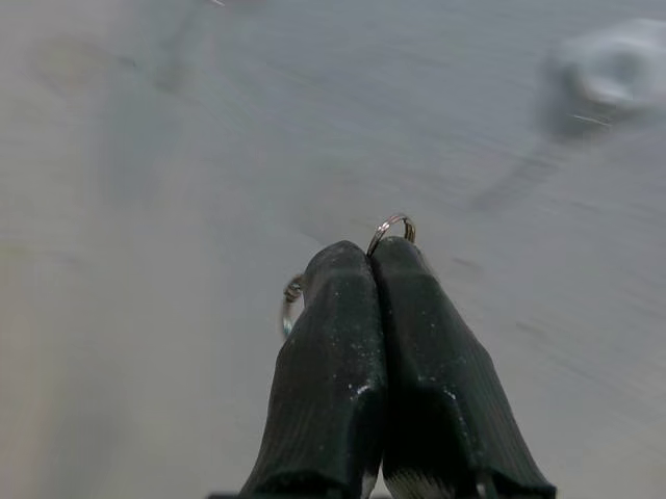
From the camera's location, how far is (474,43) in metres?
0.217

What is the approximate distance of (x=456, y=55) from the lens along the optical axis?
0.222 metres

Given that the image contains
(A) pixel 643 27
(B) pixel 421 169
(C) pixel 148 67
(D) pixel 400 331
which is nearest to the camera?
(D) pixel 400 331

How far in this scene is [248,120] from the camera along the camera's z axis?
0.278 metres

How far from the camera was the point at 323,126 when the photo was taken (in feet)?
0.853

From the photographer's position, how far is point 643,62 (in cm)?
18.9

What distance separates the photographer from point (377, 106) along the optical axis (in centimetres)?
24.5

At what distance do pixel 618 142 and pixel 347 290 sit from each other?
194 millimetres

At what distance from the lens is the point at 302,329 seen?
65 millimetres

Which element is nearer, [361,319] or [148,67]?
[361,319]

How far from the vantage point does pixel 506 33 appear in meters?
0.210

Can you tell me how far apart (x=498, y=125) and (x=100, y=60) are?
288mm

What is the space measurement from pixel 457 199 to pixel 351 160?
6.7 cm

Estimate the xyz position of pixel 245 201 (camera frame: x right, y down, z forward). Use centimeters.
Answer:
(-6.1, -3.0, 29.2)

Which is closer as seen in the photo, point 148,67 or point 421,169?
point 421,169

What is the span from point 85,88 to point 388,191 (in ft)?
0.833

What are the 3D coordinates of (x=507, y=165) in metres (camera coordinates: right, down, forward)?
(0.092, -0.042, 0.223)

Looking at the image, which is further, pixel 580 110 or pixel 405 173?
pixel 405 173

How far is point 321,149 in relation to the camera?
0.865 feet

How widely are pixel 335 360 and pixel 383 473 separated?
22 millimetres

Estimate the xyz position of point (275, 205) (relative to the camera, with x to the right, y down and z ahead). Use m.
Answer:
(-0.039, -0.026, 0.284)

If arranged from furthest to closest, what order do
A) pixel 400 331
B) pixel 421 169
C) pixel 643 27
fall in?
pixel 421 169, pixel 643 27, pixel 400 331

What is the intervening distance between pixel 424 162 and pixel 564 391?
15.1 cm
